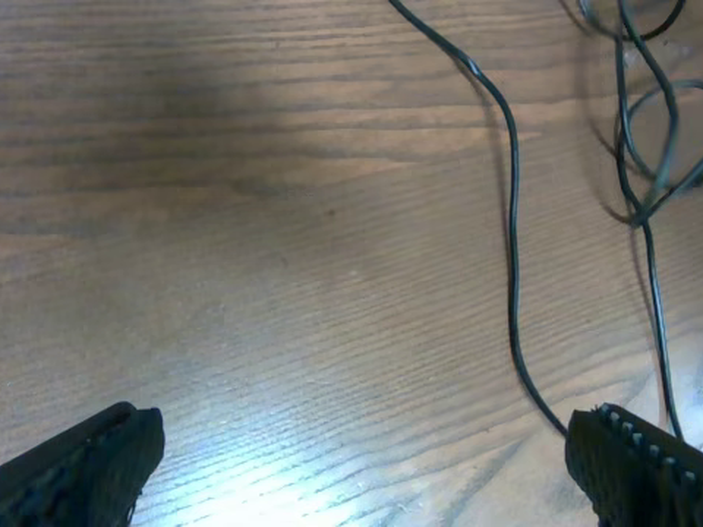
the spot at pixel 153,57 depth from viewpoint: 10 inches.
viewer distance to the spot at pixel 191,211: 10 inches.
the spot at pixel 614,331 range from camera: 13 inches.
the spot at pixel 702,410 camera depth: 13 inches.
